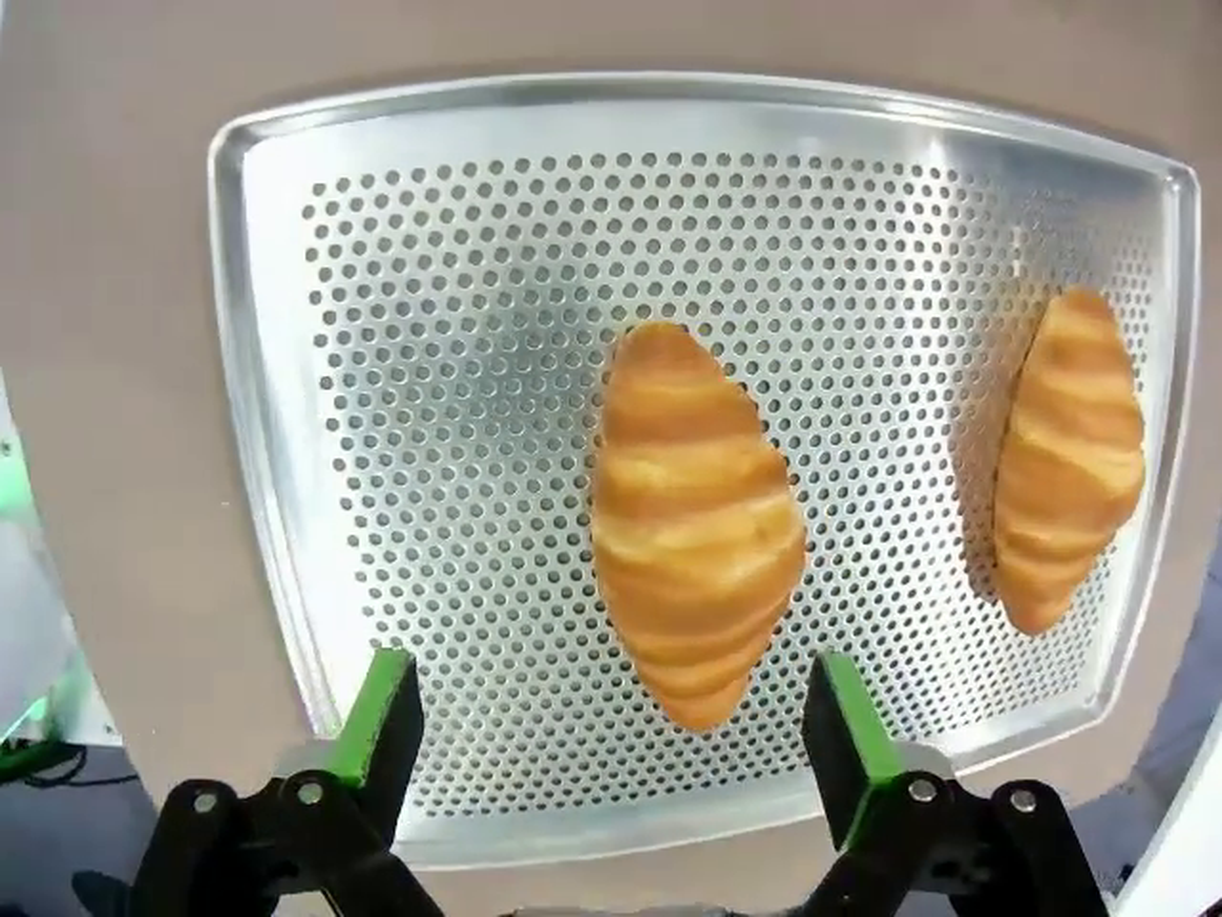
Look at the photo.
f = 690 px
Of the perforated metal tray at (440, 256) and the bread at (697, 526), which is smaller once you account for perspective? the bread
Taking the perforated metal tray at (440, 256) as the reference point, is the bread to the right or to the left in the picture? right
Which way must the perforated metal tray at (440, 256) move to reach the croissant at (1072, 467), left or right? right
